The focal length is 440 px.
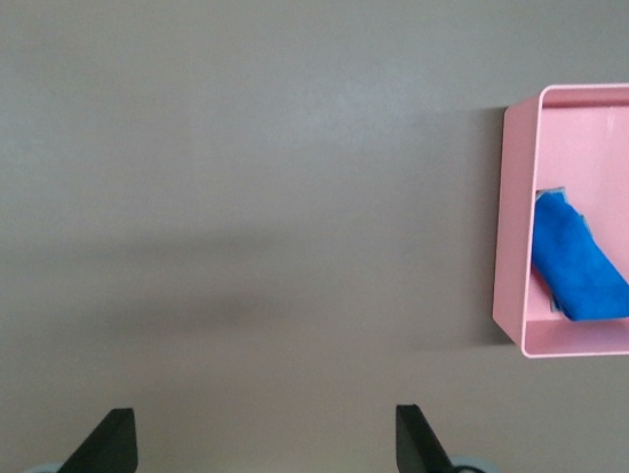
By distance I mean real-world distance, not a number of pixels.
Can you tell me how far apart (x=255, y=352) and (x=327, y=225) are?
212 mm

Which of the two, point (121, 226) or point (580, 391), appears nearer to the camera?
point (121, 226)

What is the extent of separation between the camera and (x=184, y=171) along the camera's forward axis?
59.0 cm

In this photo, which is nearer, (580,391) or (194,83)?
(194,83)

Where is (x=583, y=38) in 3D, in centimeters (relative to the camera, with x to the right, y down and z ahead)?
(34.9, -25.7, 59.3)

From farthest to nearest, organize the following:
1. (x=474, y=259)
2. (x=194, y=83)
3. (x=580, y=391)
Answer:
(x=580, y=391), (x=474, y=259), (x=194, y=83)

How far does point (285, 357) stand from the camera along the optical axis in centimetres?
64.0

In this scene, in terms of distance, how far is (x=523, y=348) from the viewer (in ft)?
1.81

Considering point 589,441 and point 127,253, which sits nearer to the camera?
point 127,253

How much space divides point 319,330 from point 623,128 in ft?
1.63

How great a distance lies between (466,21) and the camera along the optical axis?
58.1cm

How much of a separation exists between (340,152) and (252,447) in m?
0.46

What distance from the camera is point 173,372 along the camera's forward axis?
2.082ft

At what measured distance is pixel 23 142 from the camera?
57.3 cm

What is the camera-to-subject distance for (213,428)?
652 mm

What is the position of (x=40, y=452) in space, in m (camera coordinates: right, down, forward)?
(-0.420, 0.332, 0.645)

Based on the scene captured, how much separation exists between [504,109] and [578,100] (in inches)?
3.28

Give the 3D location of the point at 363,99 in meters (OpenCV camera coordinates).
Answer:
(0.063, -0.180, 0.589)

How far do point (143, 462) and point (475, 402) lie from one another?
1.689 feet

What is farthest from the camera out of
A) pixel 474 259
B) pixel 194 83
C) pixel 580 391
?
pixel 580 391

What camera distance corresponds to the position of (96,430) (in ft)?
0.42

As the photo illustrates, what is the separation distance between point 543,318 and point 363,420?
305mm

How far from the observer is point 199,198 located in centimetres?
59.7
